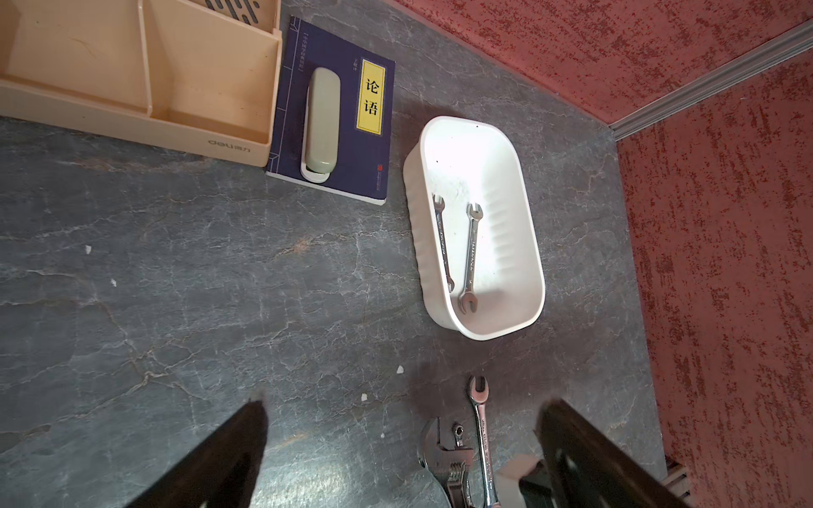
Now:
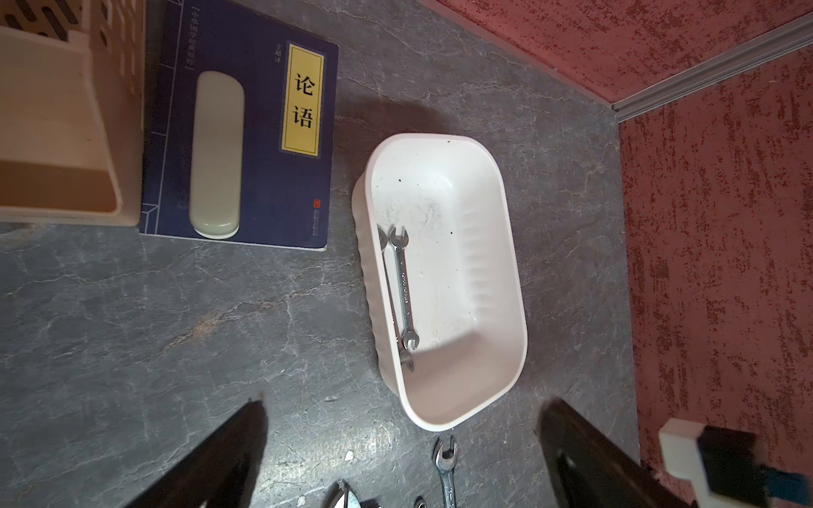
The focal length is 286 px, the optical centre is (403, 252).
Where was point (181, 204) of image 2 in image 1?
[292, 156]
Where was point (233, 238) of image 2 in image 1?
[324, 183]
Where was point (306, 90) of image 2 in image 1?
[373, 90]
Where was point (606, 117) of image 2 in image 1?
[604, 133]
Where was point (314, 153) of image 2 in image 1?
[378, 132]
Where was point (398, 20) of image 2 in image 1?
[434, 49]
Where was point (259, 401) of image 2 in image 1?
[336, 309]
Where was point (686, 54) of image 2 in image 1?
[667, 79]
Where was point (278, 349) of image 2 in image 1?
[349, 272]
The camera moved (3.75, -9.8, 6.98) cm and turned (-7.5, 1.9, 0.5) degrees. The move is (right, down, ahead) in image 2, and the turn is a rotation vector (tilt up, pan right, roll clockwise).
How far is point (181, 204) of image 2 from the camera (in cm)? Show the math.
In image 1: (292, 156)
Lens distortion: small
Without the rotation = (292, 156) rotated by (7.5, -1.9, -0.5) degrees = (273, 112)
Shift in x = 273 − 181 = 92 px
Pixels from centre = 273 − 403 = -130 px
Depth = (focal length × move right − pixels from centre × move ahead) / shift = (286 × 3.75 − (-130) × 6.98) / 92 = (1072.5 − (-907.4)) / 92 = 1979.9 / 92 = 21.5 cm
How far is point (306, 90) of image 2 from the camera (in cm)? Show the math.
In image 1: (373, 90)
Lens distortion: small, but non-square pixels can throw off triangulation
Depth ≈ 26.0 cm
